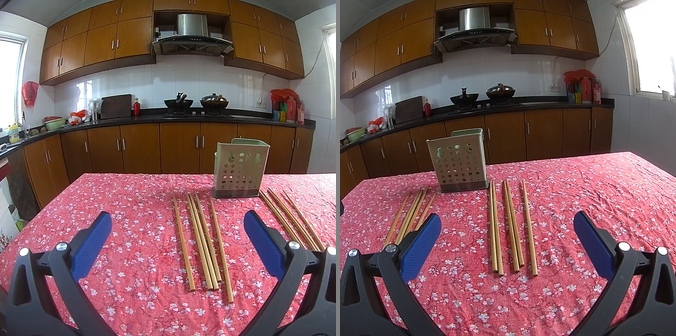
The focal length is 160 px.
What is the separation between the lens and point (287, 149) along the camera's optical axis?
1442 millimetres

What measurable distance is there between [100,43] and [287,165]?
2.643 meters

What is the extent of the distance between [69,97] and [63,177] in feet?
3.985

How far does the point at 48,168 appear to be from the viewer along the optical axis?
1290 mm

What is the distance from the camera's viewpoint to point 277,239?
0.066 metres

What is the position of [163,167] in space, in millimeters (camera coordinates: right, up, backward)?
(-40, 1, -1572)

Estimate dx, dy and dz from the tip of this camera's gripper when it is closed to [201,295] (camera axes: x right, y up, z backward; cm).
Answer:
(3.1, -13.2, -2.5)

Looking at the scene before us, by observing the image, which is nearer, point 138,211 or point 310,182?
point 138,211

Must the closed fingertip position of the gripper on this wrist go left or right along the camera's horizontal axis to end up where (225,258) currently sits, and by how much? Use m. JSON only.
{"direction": "right", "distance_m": 0.080}

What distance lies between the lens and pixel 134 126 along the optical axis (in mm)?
1432

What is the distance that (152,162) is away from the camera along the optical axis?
1.554 m

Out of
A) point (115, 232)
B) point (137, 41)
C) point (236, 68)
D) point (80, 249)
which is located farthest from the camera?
point (236, 68)

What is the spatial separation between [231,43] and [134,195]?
1.755 metres

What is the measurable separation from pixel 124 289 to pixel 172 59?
85.02 inches

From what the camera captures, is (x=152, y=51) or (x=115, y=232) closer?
(x=115, y=232)

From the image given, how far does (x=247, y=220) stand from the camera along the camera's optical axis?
0.326ft

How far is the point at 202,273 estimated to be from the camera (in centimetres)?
19.1

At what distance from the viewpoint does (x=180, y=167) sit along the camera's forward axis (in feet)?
5.144

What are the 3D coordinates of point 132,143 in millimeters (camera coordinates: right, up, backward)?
(-342, 236, -1489)

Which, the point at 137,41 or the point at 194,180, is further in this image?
the point at 137,41

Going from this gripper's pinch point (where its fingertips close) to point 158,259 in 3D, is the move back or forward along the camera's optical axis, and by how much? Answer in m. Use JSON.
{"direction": "forward", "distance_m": 0.091}

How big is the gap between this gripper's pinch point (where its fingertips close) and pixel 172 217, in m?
0.206

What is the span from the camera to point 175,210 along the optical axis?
0.343 metres

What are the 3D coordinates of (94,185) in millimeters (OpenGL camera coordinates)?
(-237, -54, -472)

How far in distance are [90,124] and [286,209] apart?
170.4 centimetres

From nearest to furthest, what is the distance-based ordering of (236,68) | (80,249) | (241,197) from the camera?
(80,249) < (241,197) < (236,68)

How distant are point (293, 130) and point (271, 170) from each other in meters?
0.547
